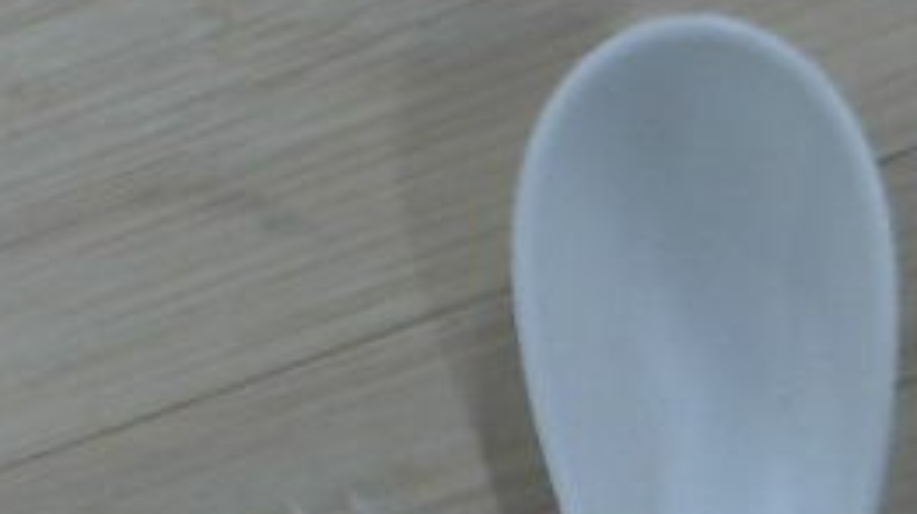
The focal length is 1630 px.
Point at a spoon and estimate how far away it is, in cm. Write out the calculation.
Position in the image: (701, 229)
Edges: (547, 458), (883, 458)
Apparent span = 883 - 547 = 336 px
True span ≈ 3.2 cm
Depth = focal length × true span / apparent span = 1630 × 3.2 / 336 = 15.5 cm
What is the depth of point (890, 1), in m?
0.172
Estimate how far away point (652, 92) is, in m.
0.165
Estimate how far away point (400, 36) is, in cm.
17.5
